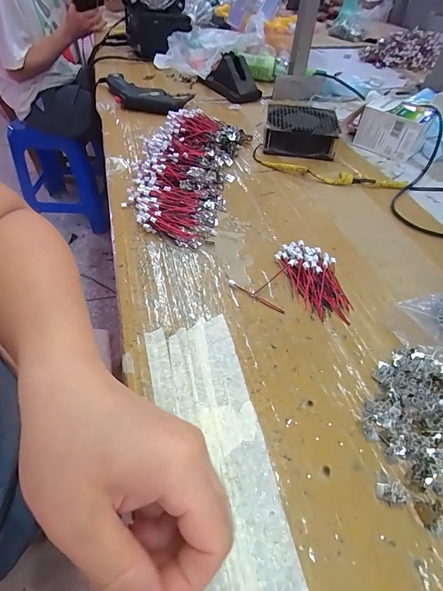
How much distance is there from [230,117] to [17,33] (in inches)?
32.88

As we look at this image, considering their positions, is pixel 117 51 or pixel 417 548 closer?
pixel 417 548

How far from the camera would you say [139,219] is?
396 millimetres

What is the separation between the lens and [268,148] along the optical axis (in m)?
0.56

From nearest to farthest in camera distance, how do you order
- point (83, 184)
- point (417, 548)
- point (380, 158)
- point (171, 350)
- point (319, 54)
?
point (417, 548)
point (171, 350)
point (380, 158)
point (319, 54)
point (83, 184)

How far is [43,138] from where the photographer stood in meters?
1.40

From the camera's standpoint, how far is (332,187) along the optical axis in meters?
0.49

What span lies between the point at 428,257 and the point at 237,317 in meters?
0.25

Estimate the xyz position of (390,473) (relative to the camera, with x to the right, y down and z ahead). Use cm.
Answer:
(11.6, 12.1, 23.1)

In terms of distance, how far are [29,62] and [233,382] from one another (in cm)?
132.2

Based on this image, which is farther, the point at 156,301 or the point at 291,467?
the point at 156,301

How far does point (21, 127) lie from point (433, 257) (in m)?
1.59

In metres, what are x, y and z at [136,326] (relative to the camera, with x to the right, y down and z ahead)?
(-0.076, 0.028, 0.303)

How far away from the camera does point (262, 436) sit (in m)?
0.24

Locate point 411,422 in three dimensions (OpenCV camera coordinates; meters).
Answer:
(0.142, 0.094, 0.253)

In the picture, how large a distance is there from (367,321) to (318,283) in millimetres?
59

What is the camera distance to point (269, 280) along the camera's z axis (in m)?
0.35

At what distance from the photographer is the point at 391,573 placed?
19.5 centimetres

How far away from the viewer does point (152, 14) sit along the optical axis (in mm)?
849

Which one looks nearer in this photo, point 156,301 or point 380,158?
point 156,301

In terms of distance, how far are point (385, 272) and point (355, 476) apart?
217 mm

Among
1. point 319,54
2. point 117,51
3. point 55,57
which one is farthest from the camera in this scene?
point 55,57

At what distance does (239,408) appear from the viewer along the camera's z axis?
25.8cm
